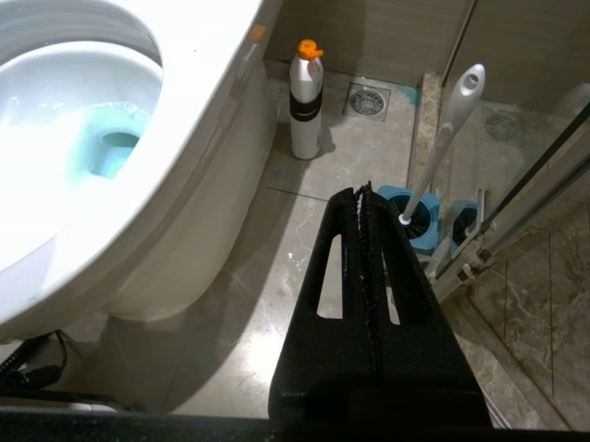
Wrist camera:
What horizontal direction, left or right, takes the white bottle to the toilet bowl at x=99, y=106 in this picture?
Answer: left
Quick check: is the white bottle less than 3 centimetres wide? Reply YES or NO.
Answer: NO
